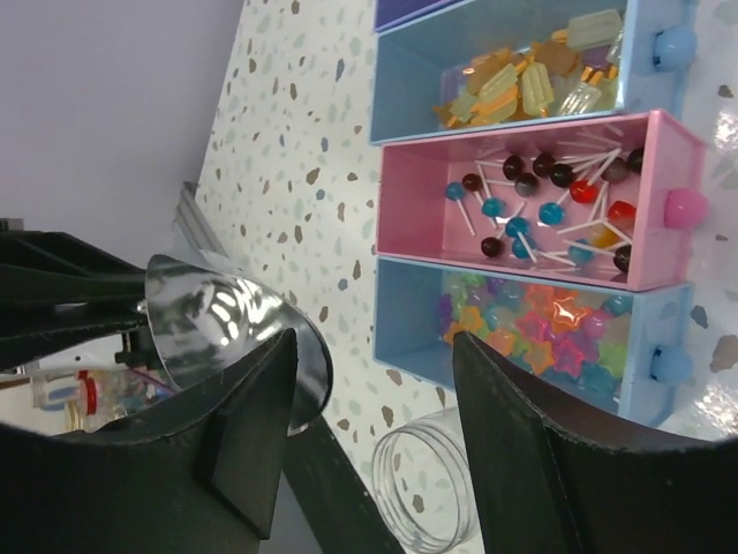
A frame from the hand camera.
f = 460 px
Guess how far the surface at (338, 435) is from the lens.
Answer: 47 cm
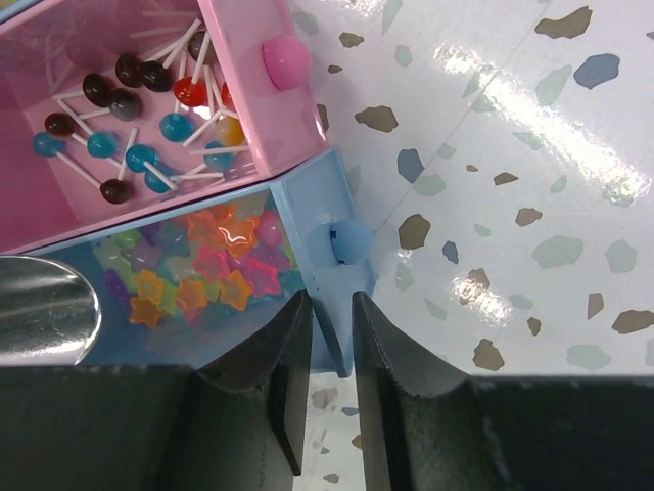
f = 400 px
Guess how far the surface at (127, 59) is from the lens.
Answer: 18 cm
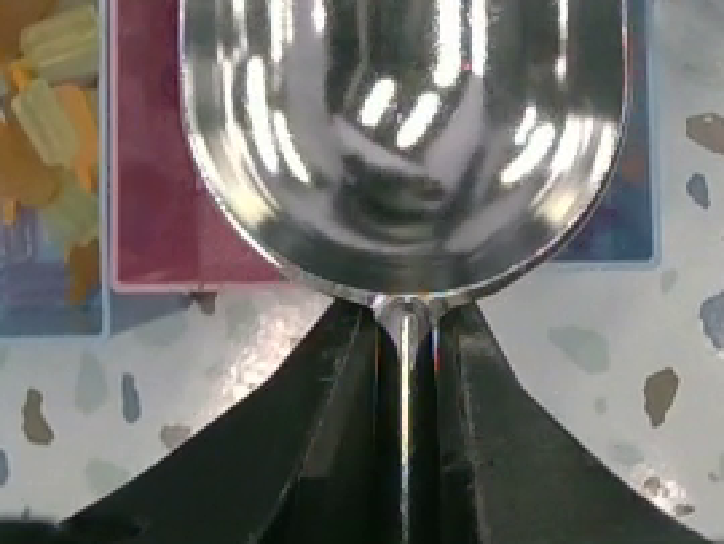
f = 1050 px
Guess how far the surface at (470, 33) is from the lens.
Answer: 12 cm
